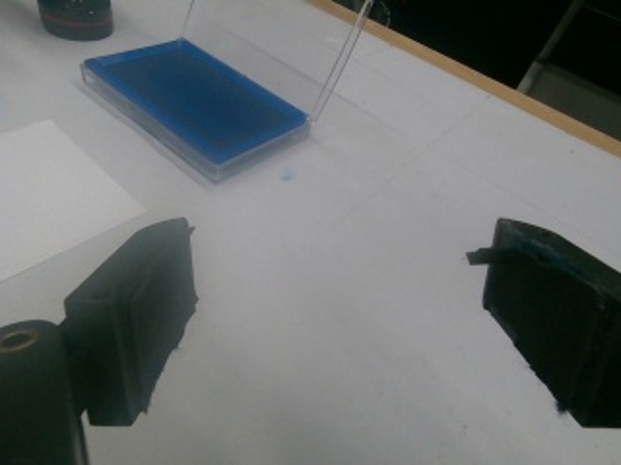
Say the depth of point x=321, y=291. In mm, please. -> 209 mm
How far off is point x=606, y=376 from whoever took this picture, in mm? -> 68 mm
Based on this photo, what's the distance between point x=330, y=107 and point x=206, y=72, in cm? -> 10 cm
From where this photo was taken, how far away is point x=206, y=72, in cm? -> 31 cm
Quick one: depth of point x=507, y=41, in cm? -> 155 cm
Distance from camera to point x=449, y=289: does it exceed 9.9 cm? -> Yes
